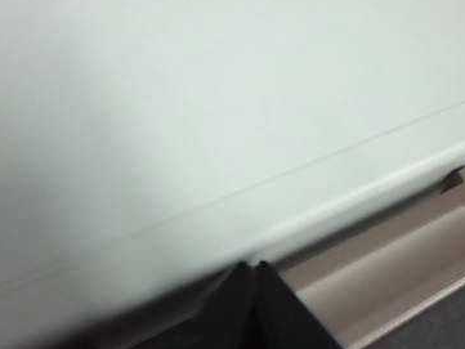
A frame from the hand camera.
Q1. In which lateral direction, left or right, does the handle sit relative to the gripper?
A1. right

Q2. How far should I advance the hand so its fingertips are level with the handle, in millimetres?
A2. 18 millimeters

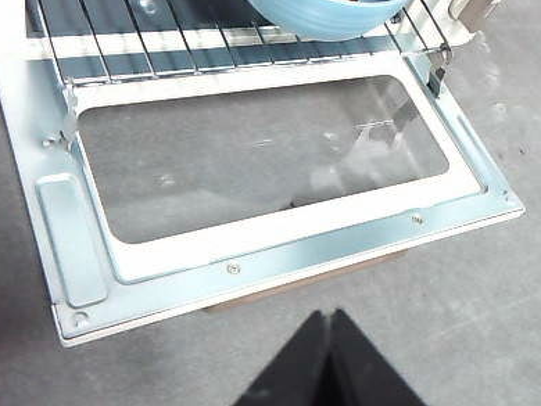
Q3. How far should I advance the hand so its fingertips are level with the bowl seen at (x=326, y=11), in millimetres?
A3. 230 millimeters

